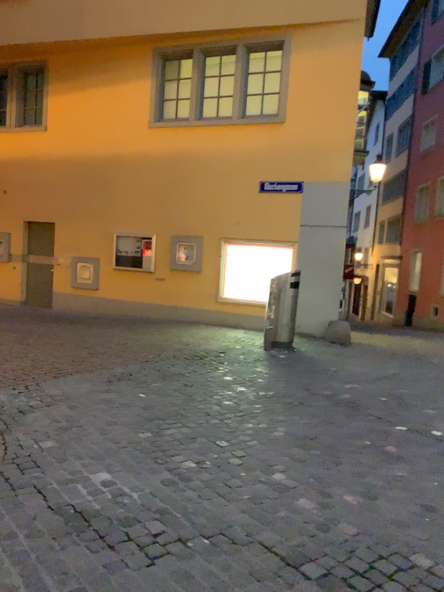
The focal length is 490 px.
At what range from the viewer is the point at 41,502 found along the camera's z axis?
2.61 meters

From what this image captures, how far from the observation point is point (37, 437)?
3.49 m

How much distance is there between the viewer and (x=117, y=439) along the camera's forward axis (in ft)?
11.6

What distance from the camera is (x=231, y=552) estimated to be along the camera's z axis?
7.45ft

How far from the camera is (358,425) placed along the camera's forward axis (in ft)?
13.7

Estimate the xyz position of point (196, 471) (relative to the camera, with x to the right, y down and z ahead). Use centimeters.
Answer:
(-16, 115, 309)

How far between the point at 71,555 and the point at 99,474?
2.64 feet

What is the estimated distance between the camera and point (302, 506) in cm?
273

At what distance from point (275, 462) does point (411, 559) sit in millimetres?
1144

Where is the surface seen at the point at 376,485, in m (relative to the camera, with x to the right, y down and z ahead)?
(0.97, 1.22, 3.04)

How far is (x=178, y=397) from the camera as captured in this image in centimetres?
470

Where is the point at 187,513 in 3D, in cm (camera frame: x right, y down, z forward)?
(-18, 118, 259)

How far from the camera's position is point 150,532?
2393mm

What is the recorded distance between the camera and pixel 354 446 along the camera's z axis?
3.69 metres
